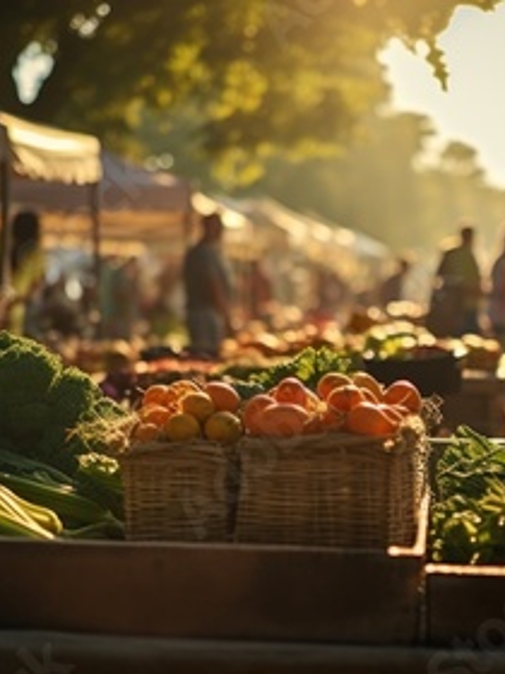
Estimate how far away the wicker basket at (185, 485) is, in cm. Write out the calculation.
Edges: (123, 491), (236, 491)
True span ≈ 32.2 cm
Apparent span = 236 - 123 = 113 px
Focal length ≈ 1450 px
Distance from the camera = focal length · true span / apparent span = 1450 · 32.2 / 113 = 413.2 cm
